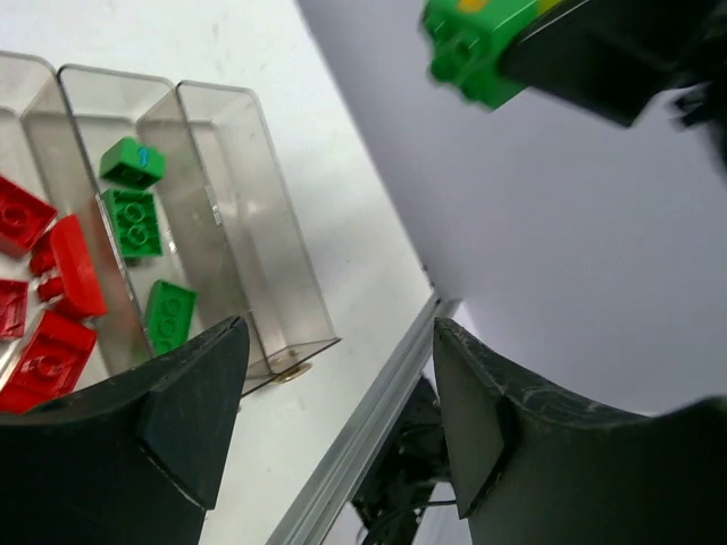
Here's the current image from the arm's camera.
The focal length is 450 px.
Q: How far is the point at (215,210) from me, looking through this camera, in mm? A rough figure will do.
A: 319
Q: I want to know how far the point at (58,23) is from the camera. Give it in mm. A rough figure will do.
A: 319
Q: Is the point at (304,303) at less than 580 mm from the camera?
A: Yes
